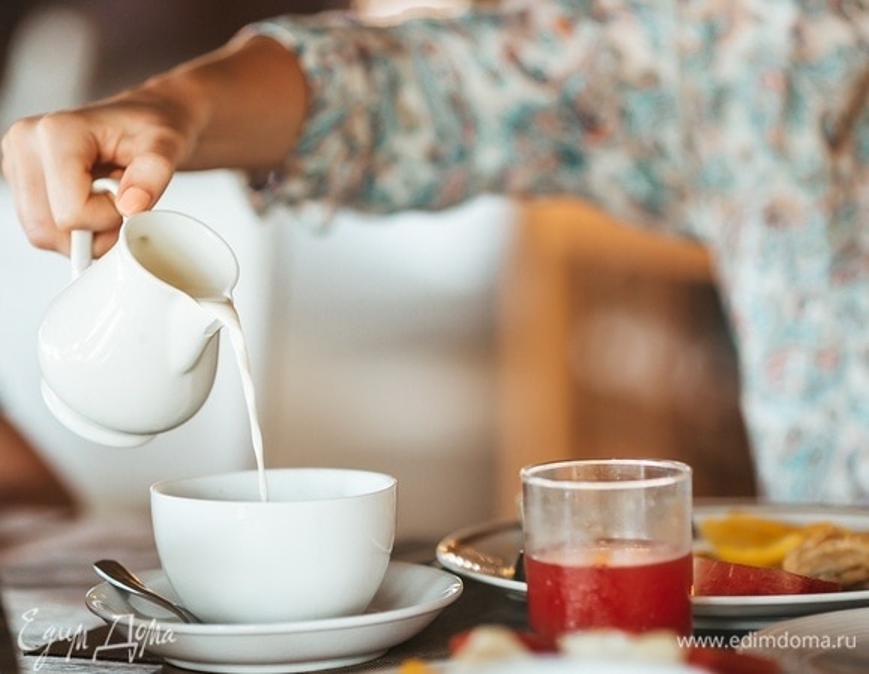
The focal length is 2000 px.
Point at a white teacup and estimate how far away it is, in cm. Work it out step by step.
Location: (274, 542)
Edges: (158, 548), (394, 533)
Apparent size = √((394 - 158)² + (548 - 533)²) = 236 px
Physical size ≈ 9.1 cm
Distance = focal length × physical size / apparent size = 2000 × 9.1 / 236 = 77.1 cm
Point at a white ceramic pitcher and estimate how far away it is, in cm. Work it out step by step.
Location: (137, 331)
Edges: (83, 436), (191, 217)
Apparent size = √((191 - 83)² + (436 - 217)²) = 244 px
Physical size ≈ 9.8 cm
Distance = focal length × physical size / apparent size = 2000 × 9.8 / 244 = 80.3 cm
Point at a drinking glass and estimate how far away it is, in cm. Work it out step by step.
Location: (607, 545)
Edges: (588, 460), (628, 631)
Apparent size = √((628 - 588)² + (631 - 460)²) = 176 px
Physical size ≈ 6.7 cm
Distance = focal length × physical size / apparent size = 2000 × 6.7 / 176 = 76.1 cm
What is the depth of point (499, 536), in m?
0.963
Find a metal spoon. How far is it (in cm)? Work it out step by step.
Location: (138, 587)
Edges: (95, 562), (200, 622)
Apparent size = √((200 - 95)² + (622 - 562)²) = 121 px
Physical size ≈ 4.9 cm
Distance = focal length × physical size / apparent size = 2000 × 4.9 / 121 = 81.0 cm
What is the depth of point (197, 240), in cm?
83.2
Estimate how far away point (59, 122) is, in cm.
88.3
